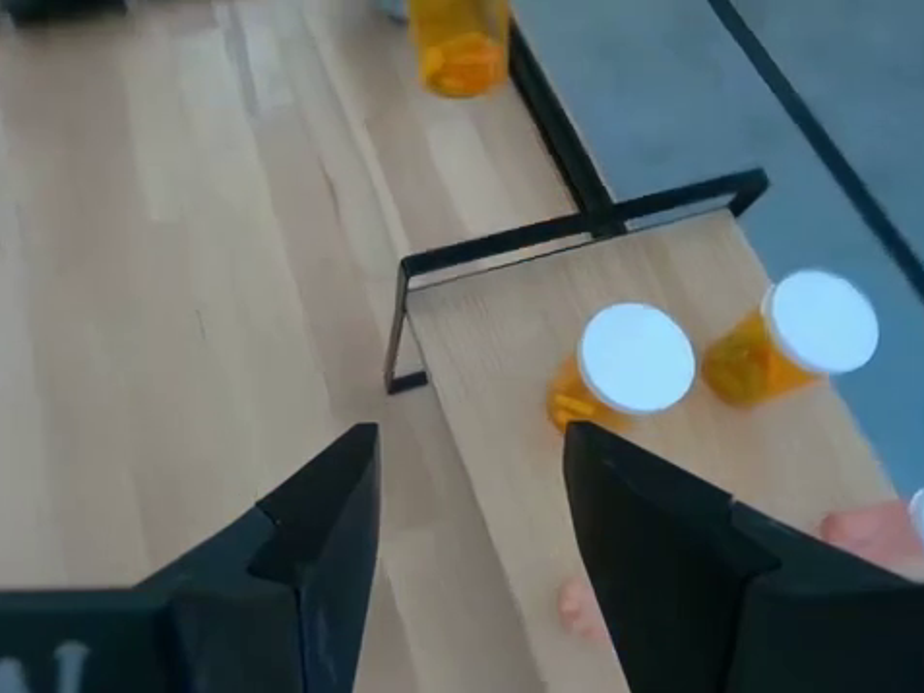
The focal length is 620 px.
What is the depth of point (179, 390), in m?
0.434
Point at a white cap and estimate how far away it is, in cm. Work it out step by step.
Pixel: (634, 349)
Endpoints: (578, 359), (694, 359)
Apparent size = 694 - 578 = 116 px
True size ≈ 4.7 cm
Depth = focal length * true size / apparent size = 620 * 4.7 / 116 = 25.1 cm
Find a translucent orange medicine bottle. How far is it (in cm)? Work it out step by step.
Pixel: (458, 28)
Endpoints: (417, 49), (506, 49)
Apparent size = 506 - 417 = 89 px
True size ≈ 3.8 cm
Depth = focal length * true size / apparent size = 620 * 3.8 / 89 = 26.5 cm
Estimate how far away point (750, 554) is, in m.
0.061
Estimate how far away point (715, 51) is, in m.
1.750
